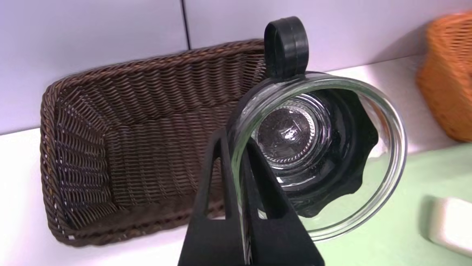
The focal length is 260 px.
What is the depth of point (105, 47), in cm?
29.5
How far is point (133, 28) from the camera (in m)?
0.278
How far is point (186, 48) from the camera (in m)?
0.320
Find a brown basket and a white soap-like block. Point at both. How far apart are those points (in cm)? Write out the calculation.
Brown basket: at (133, 114), depth ~ 38.0 cm
White soap-like block: at (451, 218), depth ~ 31.9 cm
Offset across the image ~ 43.0 cm
Depth offset = 38.0 - 31.9 = 6.1 cm
Total distance = sqrt(offset across the image**2 + depth offset**2) = sqrt(43.0**2 + 6.1**2) = 43.4 cm
